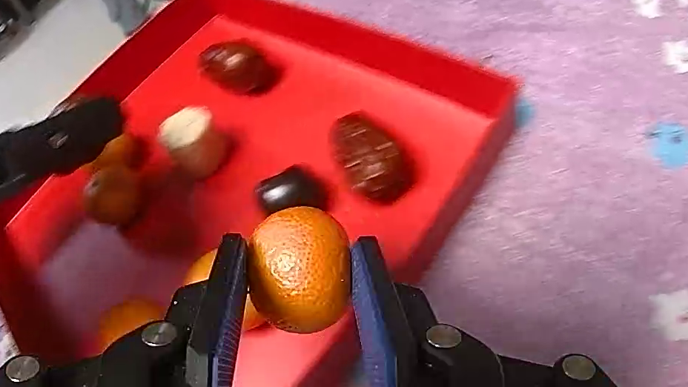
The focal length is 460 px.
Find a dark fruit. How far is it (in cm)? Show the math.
Location: (290, 188)
Endpoints: (255, 192), (323, 186)
Size in the image = sqrt((323 - 255)**2 + (192 - 186)**2) = 68 px
Physical size ~ 2.9 cm
Depth = focal length * physical size / size in the image = 460 * 2.9 / 68 = 19.6 cm
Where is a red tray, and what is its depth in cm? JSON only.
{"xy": [55, 268], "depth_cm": 23.0}
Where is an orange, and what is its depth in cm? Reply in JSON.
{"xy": [299, 265], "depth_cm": 11.1}
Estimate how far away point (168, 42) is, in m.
0.312
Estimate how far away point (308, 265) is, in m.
0.112
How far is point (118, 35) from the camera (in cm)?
216.7
